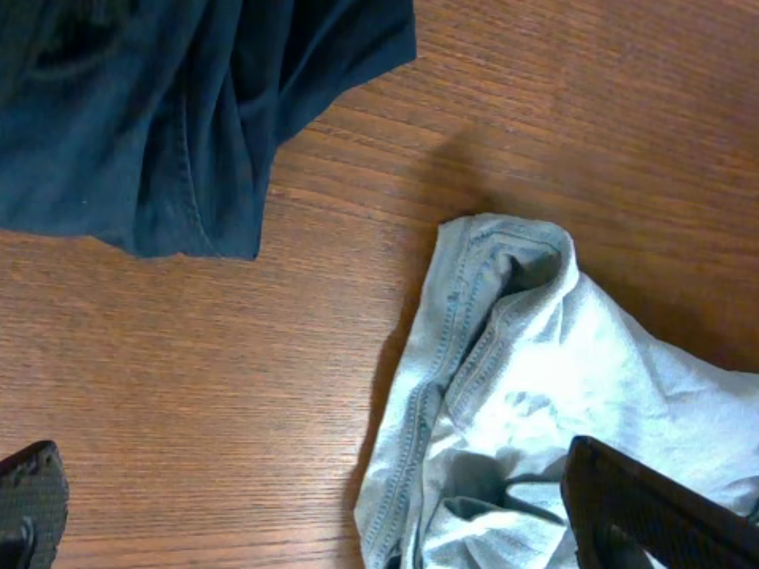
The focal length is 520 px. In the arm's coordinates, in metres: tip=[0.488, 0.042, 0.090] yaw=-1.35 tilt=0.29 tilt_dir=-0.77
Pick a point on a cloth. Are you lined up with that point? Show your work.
Cloth: pixel (533, 368)
Where the gripper would land: (250, 299)
Error right in the image ≈ 0.098 m
Error up in the image ≈ -0.022 m
Image right, in the arm's axes = (cos(yaw), sin(yaw)) = (cos(-1.35), sin(-1.35)) = (0.219, -0.976)
Image up, in the arm's axes = (-sin(yaw), cos(yaw)) = (0.976, 0.219)
Move = error right * image right + error up * image up = 0.098 * (0.219, -0.976) + (-0.022) * (0.976, 0.219) = (0.000, -0.100) m
Goal = tip + move = (0.488, 0.042) + (0.000, -0.100) = (0.488, -0.058) m
Distance to move = sqrt(0.000^2 + (-0.100)^2) = 0.100 m
Lined up (within 0.02 m)? 0.100 >= 0.02, so no
